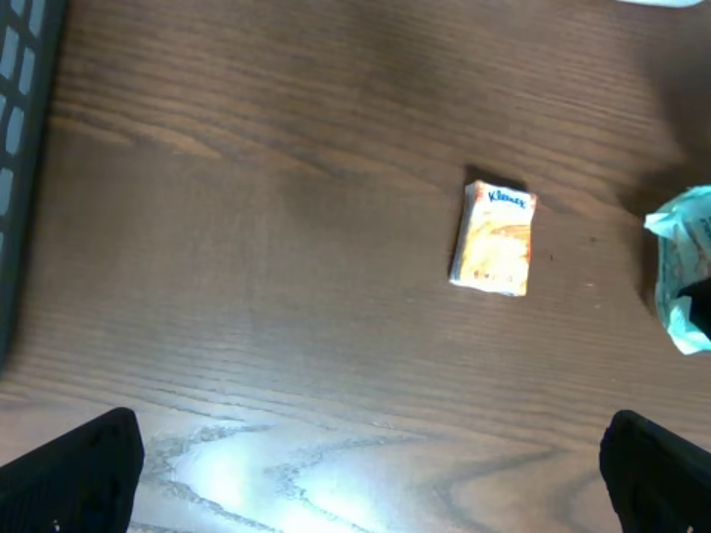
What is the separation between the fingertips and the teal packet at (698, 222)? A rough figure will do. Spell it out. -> Three hundred fifty-six millimetres
